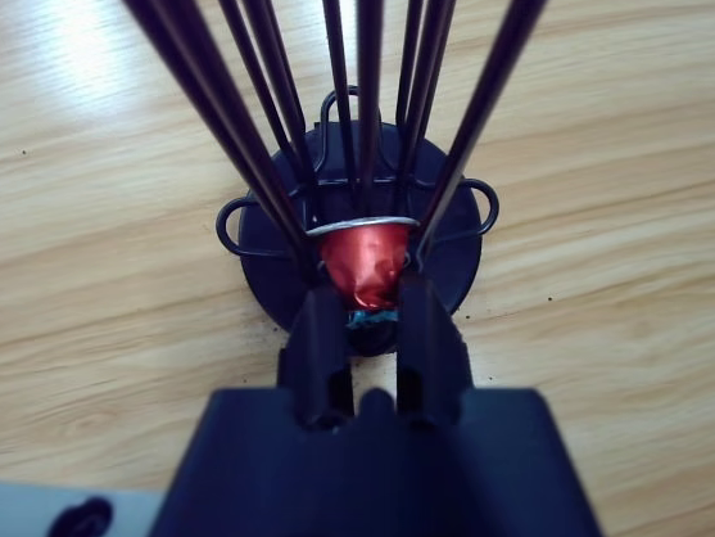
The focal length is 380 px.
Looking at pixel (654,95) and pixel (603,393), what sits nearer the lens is pixel (603,393).
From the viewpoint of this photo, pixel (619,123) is 0.195m away.
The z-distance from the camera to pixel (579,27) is 0.209m.
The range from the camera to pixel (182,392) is 0.169m.
